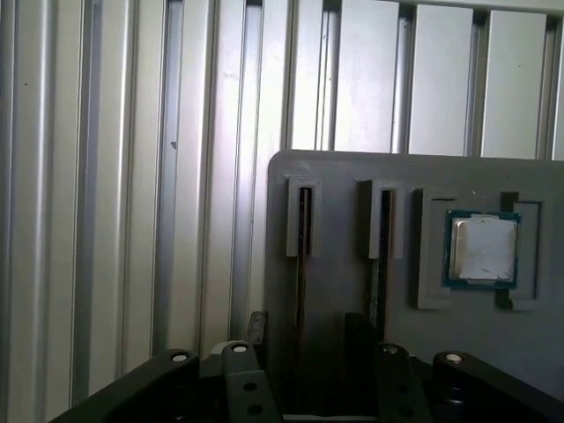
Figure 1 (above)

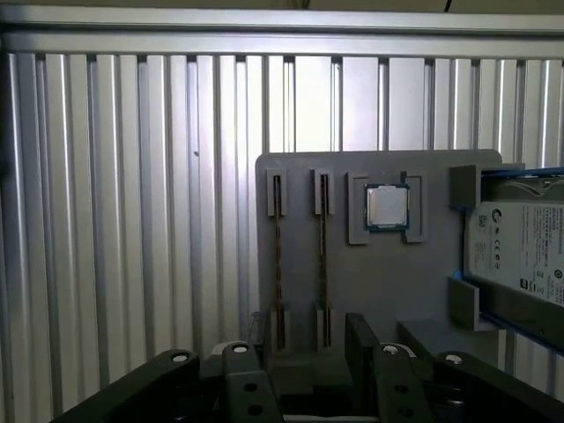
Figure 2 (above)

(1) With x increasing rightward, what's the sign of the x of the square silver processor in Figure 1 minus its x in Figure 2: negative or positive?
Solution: positive
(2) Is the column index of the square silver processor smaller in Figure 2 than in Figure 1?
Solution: yes
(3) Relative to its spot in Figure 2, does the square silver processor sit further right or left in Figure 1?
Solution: right
